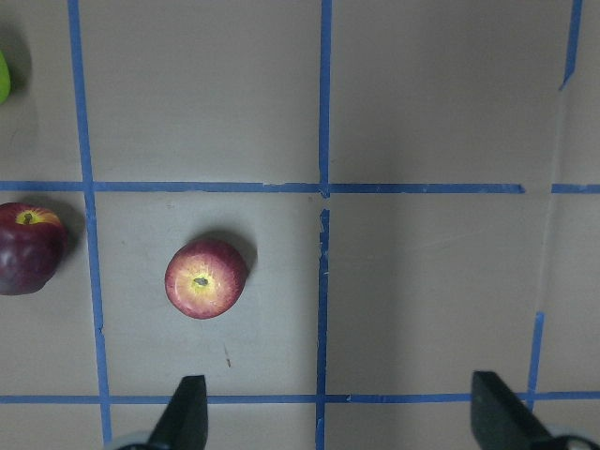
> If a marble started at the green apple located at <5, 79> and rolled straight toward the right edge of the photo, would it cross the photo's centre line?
yes
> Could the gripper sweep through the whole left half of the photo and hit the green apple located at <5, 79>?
yes
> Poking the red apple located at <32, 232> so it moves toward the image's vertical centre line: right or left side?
left
